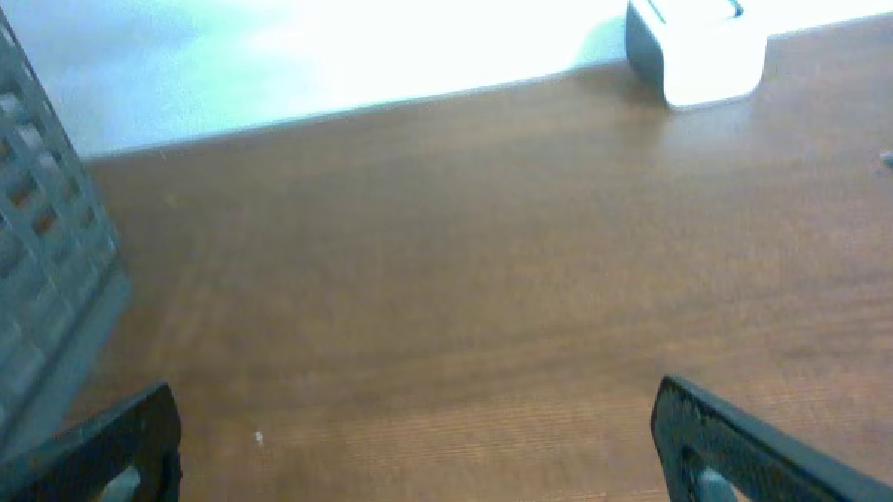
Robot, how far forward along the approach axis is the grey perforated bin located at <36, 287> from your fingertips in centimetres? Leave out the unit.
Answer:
17.3
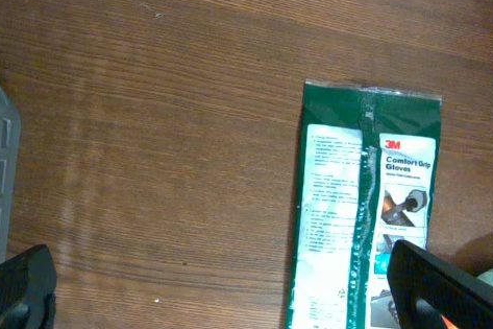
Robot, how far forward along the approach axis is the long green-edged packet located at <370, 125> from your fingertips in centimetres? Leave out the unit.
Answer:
22.9
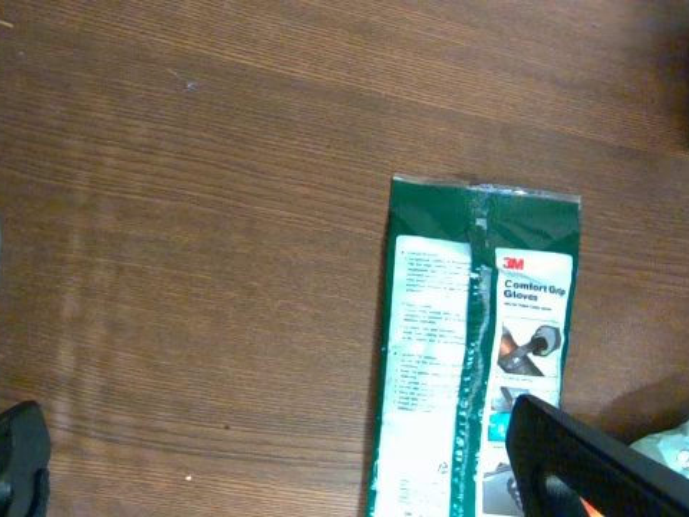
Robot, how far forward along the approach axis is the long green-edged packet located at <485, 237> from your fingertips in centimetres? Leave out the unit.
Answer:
22.9
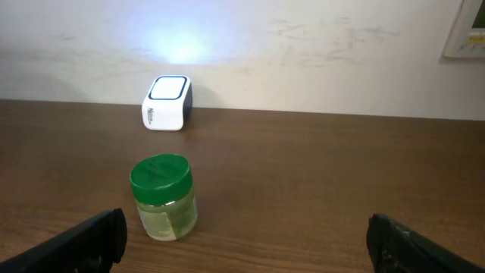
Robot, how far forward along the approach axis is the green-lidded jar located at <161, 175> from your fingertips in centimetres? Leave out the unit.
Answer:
15.0
